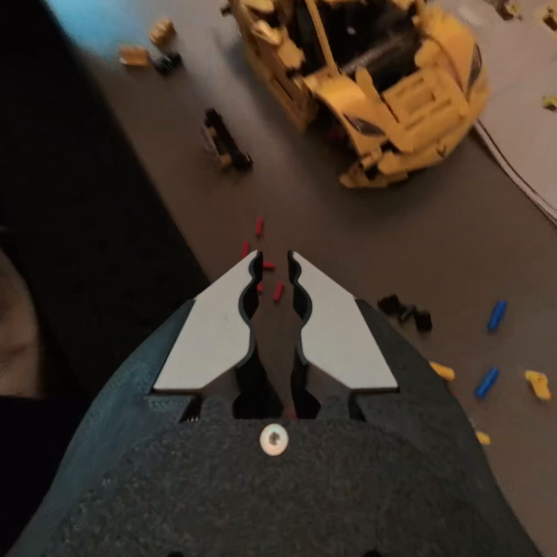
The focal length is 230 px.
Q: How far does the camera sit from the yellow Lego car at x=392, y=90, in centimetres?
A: The camera is 16.4 cm from the yellow Lego car at x=392, y=90.
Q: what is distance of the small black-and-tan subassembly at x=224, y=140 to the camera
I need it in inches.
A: Approximately 7.5 in.
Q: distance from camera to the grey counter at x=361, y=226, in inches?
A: It's 7.6 in away.
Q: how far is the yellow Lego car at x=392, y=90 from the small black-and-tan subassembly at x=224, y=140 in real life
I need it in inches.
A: About 5.0 in, straight-line.
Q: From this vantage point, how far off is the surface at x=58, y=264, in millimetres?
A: Its depth is about 162 mm.
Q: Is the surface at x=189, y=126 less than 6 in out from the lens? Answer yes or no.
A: No.
